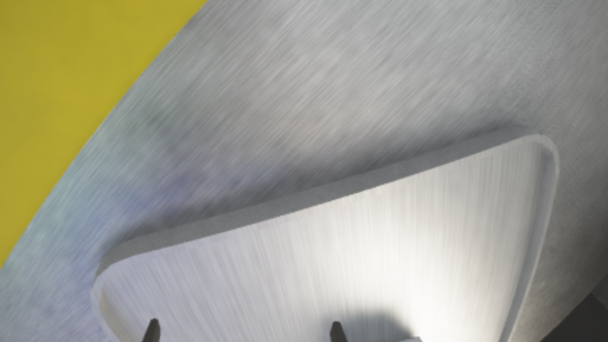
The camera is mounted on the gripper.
nearer item, the point at [11, 175] vs the tray at [345, 269] = the point at [11, 175]
the point at [220, 125]/the point at [280, 313] closer to camera = the point at [220, 125]
farther from viewpoint the point at [258, 248] vs the point at [437, 282] = the point at [437, 282]
the point at [480, 34] camera distance = 14.8 centimeters
estimated 3D distance, the point at [71, 294] to the tray at [345, 269] = 13.4 centimeters
distance between the point at [437, 282] and the point at [11, 175] = 22.1 centimeters
camera range to the point at [71, 294] = 15.5 centimeters
